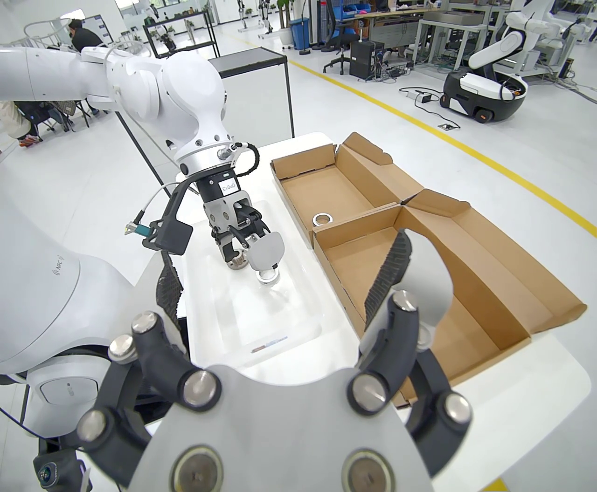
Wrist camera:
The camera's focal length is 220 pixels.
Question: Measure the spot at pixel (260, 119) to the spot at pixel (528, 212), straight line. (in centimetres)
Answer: It comes to 175.2cm.

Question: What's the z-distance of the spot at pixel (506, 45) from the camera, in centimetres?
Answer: That's 173.4cm.

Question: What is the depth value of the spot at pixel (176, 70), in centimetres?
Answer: 24.0cm from the camera.

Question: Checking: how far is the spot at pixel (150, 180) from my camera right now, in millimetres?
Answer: That's 2063mm.

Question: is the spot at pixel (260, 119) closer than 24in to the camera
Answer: No.

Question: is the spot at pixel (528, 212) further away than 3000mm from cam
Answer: No.

